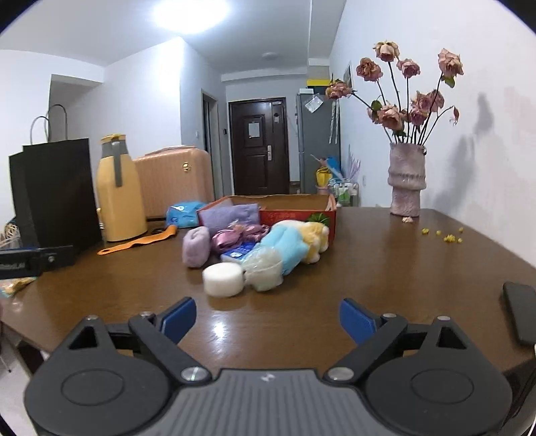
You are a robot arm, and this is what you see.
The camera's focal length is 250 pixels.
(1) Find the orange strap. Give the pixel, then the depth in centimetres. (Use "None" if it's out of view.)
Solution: (137, 243), 58.9 cm
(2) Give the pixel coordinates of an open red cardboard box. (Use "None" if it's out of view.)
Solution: (301, 214)
